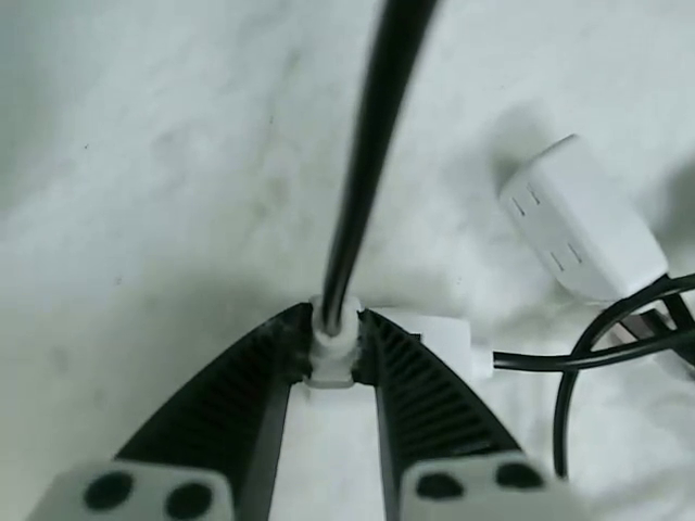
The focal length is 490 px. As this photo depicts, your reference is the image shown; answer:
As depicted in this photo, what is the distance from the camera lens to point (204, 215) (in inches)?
6.90

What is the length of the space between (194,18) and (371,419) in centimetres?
16.3

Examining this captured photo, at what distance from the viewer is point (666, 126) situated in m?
0.18

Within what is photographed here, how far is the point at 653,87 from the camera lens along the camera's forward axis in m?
0.18

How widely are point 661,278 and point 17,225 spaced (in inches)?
8.28

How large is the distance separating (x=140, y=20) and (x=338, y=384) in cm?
15.9

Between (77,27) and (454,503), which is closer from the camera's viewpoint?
(454,503)

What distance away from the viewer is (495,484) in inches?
2.88

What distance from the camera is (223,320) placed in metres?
0.17

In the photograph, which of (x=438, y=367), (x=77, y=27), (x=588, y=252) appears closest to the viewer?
(x=438, y=367)

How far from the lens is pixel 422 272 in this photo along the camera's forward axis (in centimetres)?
17.1

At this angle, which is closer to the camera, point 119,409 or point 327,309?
point 327,309

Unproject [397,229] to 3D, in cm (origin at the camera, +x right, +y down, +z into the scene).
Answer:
(2.0, -0.9, 17.6)

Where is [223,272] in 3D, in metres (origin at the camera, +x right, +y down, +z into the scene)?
(-0.041, 0.007, 0.171)

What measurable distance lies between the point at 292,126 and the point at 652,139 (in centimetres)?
13.2

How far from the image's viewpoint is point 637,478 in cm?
15.9

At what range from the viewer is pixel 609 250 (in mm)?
147

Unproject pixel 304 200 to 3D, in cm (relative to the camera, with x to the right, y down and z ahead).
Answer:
(-1.3, -1.9, 17.8)

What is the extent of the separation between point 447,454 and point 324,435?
0.08 m

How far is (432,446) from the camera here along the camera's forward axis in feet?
0.28

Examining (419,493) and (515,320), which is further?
(515,320)

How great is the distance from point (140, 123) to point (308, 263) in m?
0.08

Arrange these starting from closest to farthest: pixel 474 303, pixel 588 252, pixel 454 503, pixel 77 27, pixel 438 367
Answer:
pixel 454 503 → pixel 438 367 → pixel 588 252 → pixel 474 303 → pixel 77 27
